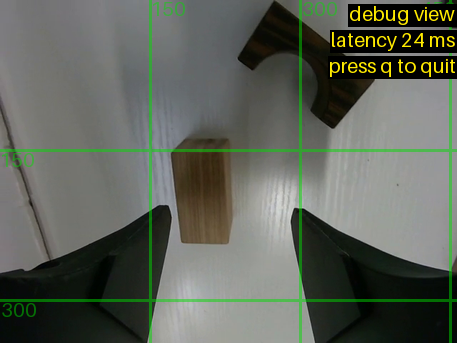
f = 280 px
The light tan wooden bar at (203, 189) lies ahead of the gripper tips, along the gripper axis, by 0.6 inches.
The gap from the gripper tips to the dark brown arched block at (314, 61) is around 3.5 inches.
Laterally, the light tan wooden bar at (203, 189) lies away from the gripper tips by 0.6 inches left.
